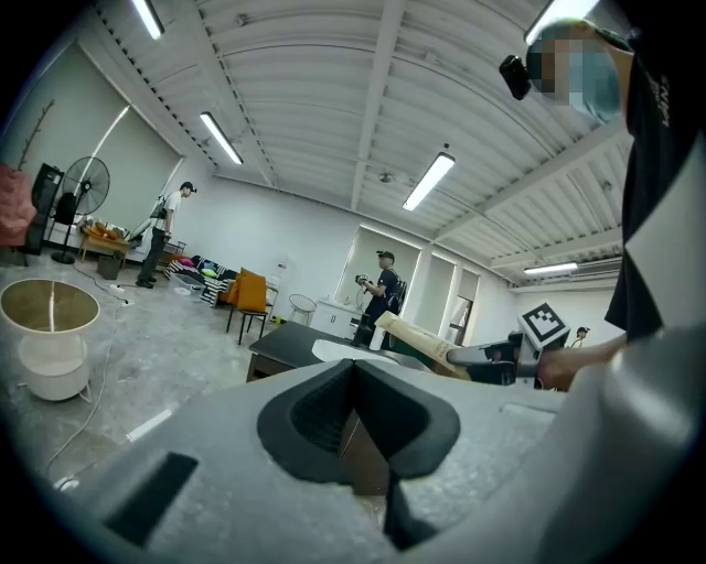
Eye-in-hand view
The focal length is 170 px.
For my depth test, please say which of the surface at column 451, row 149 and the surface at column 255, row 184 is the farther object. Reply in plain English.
Of the two, the surface at column 451, row 149 and the surface at column 255, row 184, the farther is the surface at column 255, row 184.
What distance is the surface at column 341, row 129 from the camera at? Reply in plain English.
The camera's distance to the surface at column 341, row 129 comes out to 1.72 m.
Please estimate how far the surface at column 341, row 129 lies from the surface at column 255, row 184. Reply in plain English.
A straight line from the surface at column 341, row 129 to the surface at column 255, row 184 would be 2.80 m long.
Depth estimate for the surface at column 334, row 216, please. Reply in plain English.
The surface at column 334, row 216 lies at roughly 3.54 m from the camera.
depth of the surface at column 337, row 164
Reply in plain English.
The photo places the surface at column 337, row 164 at a depth of 2.44 m.
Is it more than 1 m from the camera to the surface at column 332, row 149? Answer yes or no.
Yes
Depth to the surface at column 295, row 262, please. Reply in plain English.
The photo places the surface at column 295, row 262 at a depth of 3.32 m.
